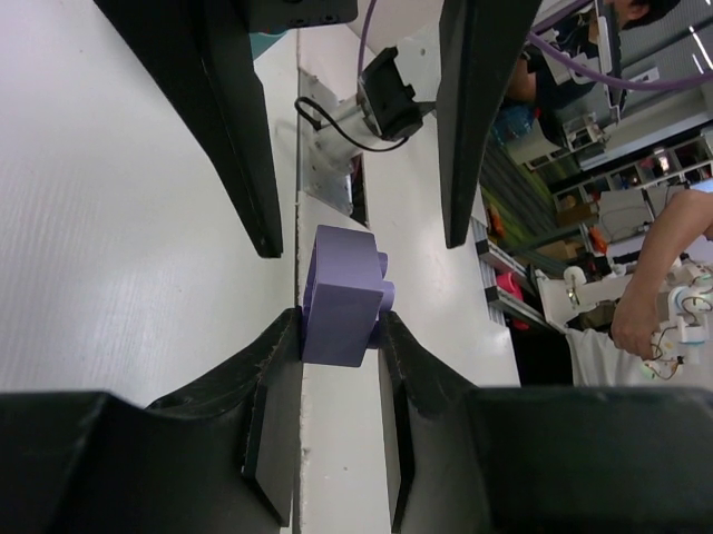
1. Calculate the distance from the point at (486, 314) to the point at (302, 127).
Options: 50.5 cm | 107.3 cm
50.5 cm
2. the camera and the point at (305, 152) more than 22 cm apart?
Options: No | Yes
Yes
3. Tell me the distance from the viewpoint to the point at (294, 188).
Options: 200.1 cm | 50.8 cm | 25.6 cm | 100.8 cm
50.8 cm
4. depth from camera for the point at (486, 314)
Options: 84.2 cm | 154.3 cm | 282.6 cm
84.2 cm
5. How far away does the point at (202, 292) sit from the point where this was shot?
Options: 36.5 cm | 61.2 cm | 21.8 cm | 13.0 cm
36.5 cm
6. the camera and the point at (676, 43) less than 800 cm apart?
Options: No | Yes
Yes
